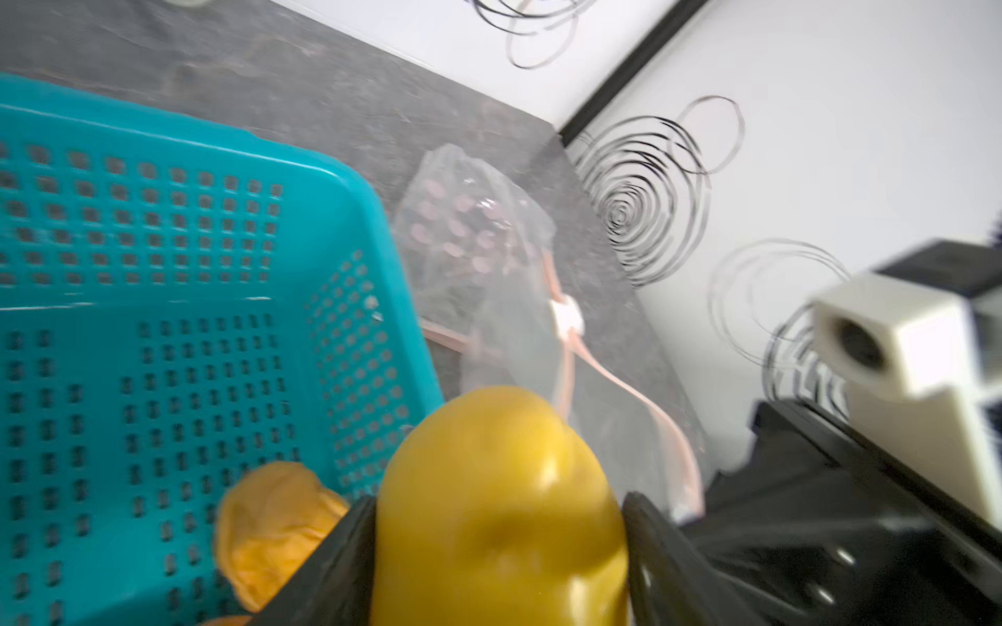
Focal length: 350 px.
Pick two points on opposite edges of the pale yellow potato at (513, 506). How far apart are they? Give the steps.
True size ~ 5.9 cm
Edge pixels: (377, 506), (618, 506)
Size in the image = 618 - 377 = 241 px
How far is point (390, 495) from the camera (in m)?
0.085
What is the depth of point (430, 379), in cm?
19.3
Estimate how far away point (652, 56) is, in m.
0.668
